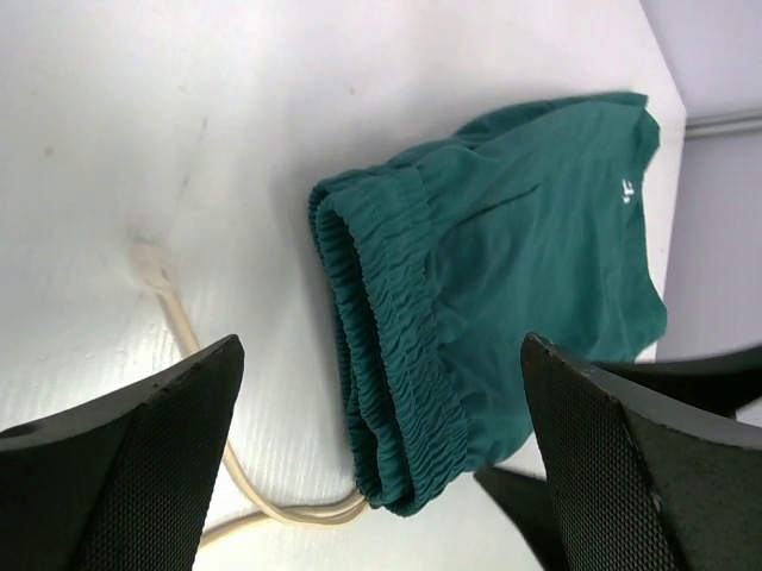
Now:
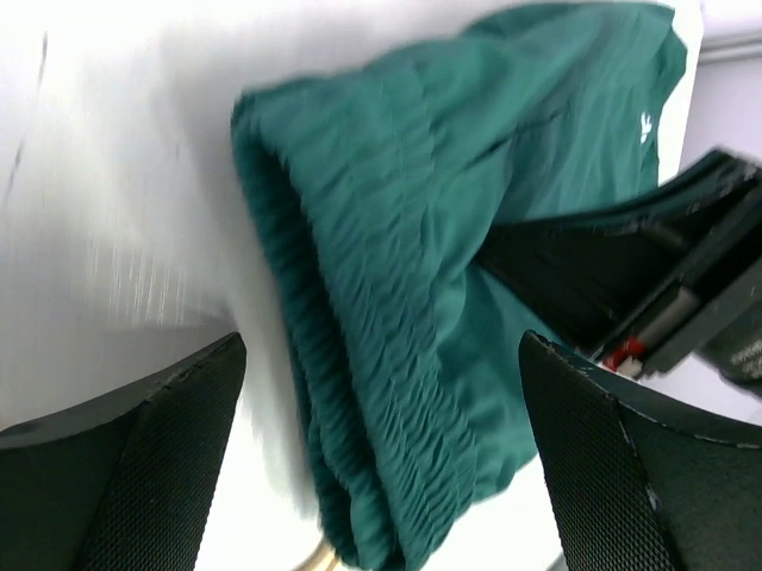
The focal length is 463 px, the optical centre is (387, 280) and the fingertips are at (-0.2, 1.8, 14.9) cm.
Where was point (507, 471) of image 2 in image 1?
[495, 451]
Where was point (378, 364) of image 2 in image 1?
[396, 345]
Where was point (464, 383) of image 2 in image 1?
[457, 373]
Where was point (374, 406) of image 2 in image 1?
[392, 372]
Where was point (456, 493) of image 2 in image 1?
[452, 452]
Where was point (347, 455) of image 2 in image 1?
[375, 412]
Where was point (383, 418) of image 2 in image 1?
[399, 381]
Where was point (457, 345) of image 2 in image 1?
[455, 346]
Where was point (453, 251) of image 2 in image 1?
[451, 281]
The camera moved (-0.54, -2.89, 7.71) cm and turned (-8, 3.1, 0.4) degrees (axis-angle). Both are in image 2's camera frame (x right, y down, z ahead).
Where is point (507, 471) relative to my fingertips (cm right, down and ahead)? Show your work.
In image 1: (495, 451)
Lens distortion: small
Without the rotation = (495, 451) rotated by (8, -3.1, -0.4) degrees = (466, 379)
Parallax in y = 379 - 471 = -92 px
Pixels from centre = 379 - 280 = 99 px
Depth = (focal length * move down - pixels from centre * move ahead) / parallax = (463 * (-2.89) - 99 * 7.71) / (-92) = (-1338.07 - 763.29) / (-92) = -2101.36 / (-92) = 22.8 cm
Right of the camera ≈ 6.0 cm
Down from the camera ≈ 9.6 cm
From the fingertips = (right, down, depth) - fingertips = (6.0, 9.6, 22.8) - (-0.2, 1.8, 14.9) = (6.2, 7.8, 7.9) cm
Between the fingers? no
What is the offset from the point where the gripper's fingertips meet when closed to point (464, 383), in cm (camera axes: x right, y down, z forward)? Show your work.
In image 1: (457, 373)
Lens distortion: small
Without the rotation = (457, 373) rotated by (8, -3.1, -0.4) degrees = (431, 306)
Parallax in y = 306 - 383 = -77 px
Pixels from centre = 306 - 280 = 26 px
Depth = (focal length * move down - pixels from centre * move ahead) / parallax = (463 * (-2.89) - 26 * 7.71) / (-77) = (-1338.07 - 200.46) / (-77) = -1538.53 / (-77) = 20.0 cm
Right of the camera = (x - centre x) * depth / focal length = (464 - 387) * 20.0 / 463 = 3.3 cm
Down from the camera = (y - centre y) * depth / focal length = (383 - 280) * 20.0 / 463 = 4.4 cm
From the fingertips = (right, down, depth) - fingertips = (3.3, 4.4, 20.0) - (-0.2, 1.8, 14.9) = (3.5, 2.6, 5.1) cm
Between the fingers? no
